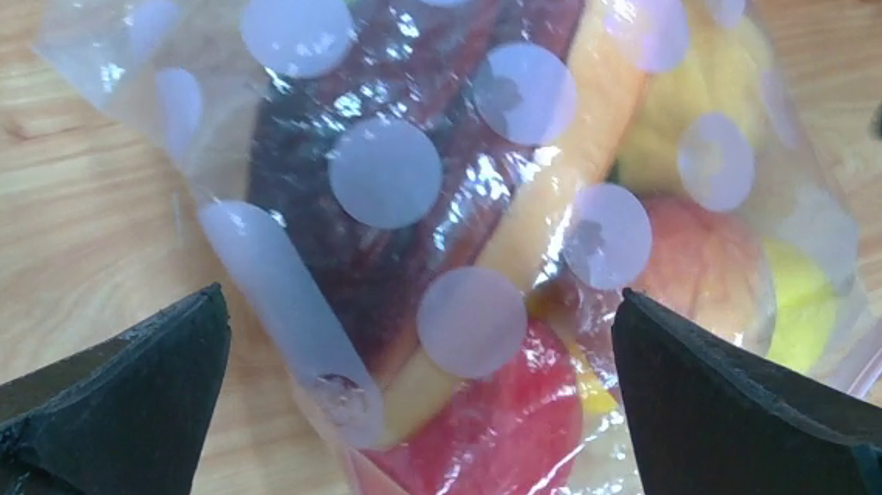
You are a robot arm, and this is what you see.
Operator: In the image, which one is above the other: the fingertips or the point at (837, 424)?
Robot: the fingertips
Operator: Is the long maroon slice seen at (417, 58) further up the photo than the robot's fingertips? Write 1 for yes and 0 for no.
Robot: 1
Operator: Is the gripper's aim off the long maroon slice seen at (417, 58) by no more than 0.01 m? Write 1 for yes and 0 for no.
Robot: 0
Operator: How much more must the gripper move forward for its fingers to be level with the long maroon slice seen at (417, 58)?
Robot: 0.050 m
